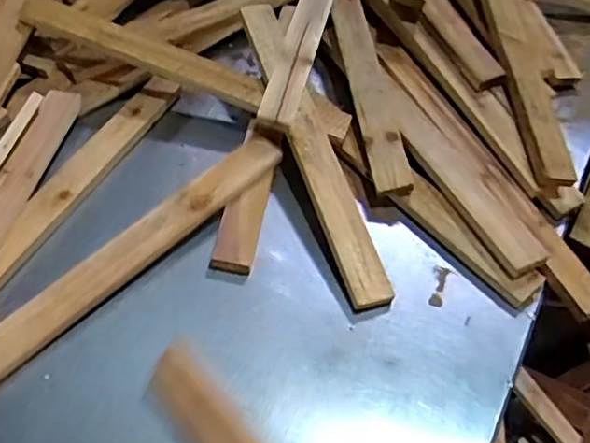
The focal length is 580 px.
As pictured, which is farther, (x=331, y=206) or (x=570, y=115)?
(x=570, y=115)

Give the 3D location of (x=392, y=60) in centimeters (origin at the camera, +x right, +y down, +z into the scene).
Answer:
(15.9, -26.2, 94.4)

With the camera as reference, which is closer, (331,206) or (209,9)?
(331,206)

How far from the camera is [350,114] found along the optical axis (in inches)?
34.01

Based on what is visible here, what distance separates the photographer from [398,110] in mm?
856

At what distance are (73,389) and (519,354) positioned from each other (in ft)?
1.634

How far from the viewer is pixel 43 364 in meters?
0.623

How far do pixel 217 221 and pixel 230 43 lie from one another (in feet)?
1.368

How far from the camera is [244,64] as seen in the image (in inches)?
39.25

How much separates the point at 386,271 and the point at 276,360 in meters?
0.186

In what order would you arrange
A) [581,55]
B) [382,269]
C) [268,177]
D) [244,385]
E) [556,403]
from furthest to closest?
[556,403] > [581,55] > [268,177] > [382,269] > [244,385]

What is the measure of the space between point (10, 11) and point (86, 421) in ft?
2.200

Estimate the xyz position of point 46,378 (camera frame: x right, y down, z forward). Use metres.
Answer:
(-0.266, 0.168, 0.614)

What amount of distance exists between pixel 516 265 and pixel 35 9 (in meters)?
0.757

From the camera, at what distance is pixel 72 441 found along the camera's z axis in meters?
0.587

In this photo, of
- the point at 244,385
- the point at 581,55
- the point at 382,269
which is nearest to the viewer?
the point at 244,385

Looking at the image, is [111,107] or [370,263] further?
[111,107]

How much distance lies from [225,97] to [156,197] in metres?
0.189

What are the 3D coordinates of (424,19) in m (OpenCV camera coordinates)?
(0.210, -0.329, 0.944)

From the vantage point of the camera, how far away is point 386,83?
890 mm

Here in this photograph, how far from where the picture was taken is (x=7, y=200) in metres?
0.714

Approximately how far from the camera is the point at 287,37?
0.865m

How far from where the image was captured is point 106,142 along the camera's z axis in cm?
82.6
